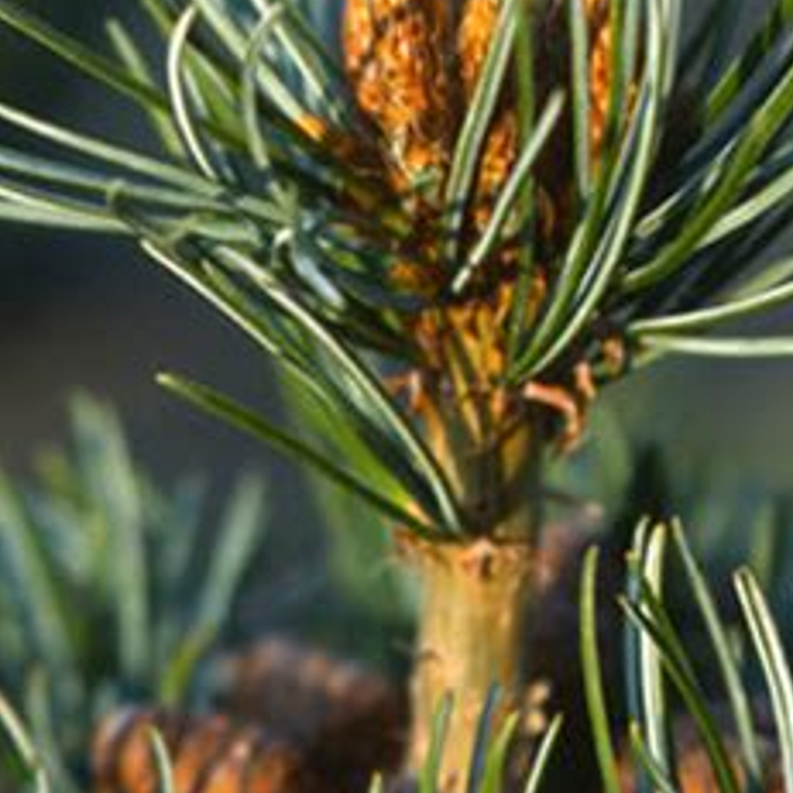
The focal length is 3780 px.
Determine whether the woody stem or point column 101, row 561 is closer to the camera.
The woody stem.
How much distance separates the camera from the pine sprig @ column 626, row 187 (centimetres)?
25.8 cm.
How much distance lies between the woody stem @ column 475, row 623 and the pine sprig @ column 626, row 187, point to point (centimetres)?
4.2 cm.
